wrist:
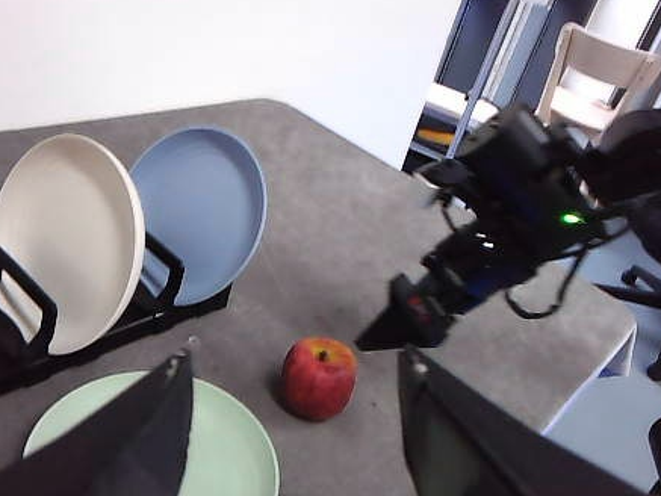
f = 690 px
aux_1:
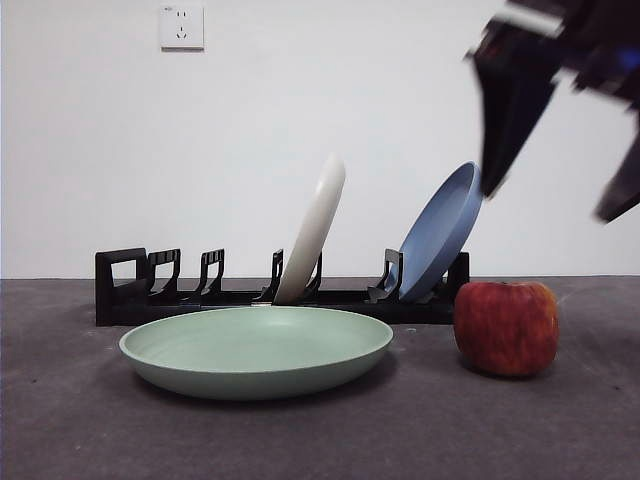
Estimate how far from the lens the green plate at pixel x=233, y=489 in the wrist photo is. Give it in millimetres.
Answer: 569mm.
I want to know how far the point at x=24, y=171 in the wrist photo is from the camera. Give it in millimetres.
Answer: 645mm.
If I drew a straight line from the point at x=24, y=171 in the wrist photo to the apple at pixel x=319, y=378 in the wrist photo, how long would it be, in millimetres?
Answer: 343mm.
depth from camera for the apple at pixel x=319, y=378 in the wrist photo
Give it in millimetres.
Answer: 631mm.
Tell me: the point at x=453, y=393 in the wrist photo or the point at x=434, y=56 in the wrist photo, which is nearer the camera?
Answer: The point at x=453, y=393 in the wrist photo.
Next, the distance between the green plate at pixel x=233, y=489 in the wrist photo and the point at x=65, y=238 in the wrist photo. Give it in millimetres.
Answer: 281mm.
